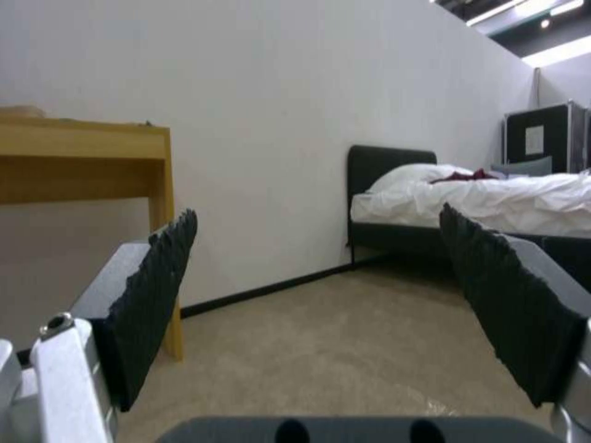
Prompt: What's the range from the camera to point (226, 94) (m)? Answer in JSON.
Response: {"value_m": 1.876}

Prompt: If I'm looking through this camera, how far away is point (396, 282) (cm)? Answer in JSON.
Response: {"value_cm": 222.0}

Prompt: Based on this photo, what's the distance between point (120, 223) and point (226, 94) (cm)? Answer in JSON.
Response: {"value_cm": 83.4}

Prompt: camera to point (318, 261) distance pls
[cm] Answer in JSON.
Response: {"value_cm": 237.6}

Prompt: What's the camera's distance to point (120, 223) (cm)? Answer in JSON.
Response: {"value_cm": 159.2}

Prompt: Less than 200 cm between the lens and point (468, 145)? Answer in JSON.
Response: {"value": false}

